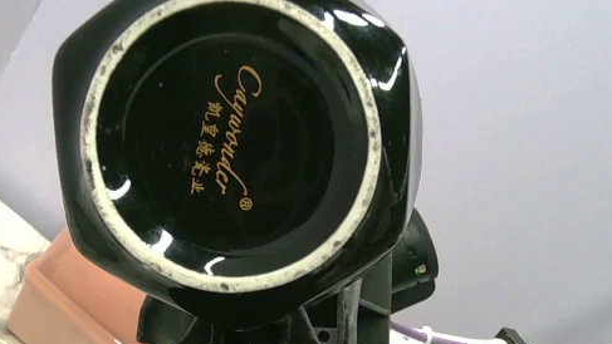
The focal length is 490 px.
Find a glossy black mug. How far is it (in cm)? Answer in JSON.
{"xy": [239, 108], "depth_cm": 9.5}
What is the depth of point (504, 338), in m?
0.482
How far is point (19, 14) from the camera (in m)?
0.738
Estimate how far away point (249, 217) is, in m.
0.099
